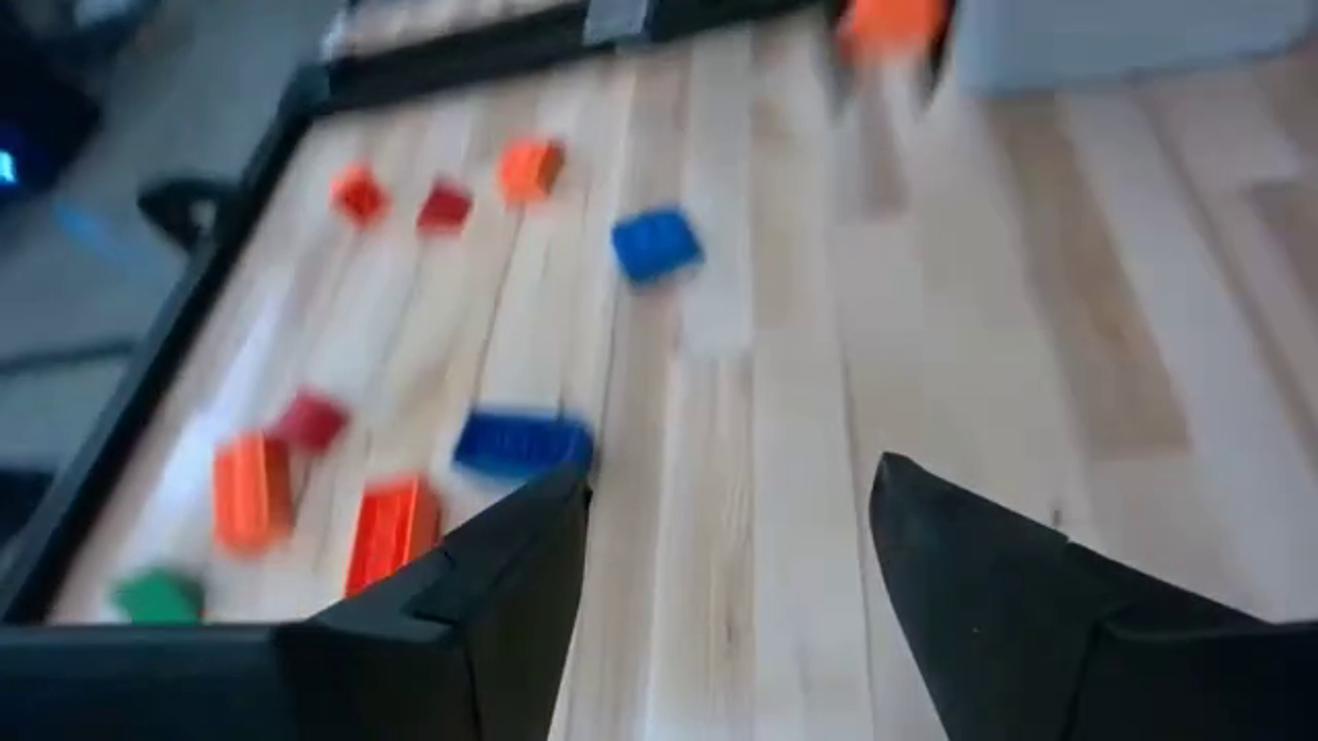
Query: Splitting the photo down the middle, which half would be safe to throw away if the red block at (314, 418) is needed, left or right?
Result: right
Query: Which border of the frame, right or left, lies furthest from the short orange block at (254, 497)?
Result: right
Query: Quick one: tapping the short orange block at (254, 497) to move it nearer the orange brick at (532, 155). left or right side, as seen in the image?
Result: left
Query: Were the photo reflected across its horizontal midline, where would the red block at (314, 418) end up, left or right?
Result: left
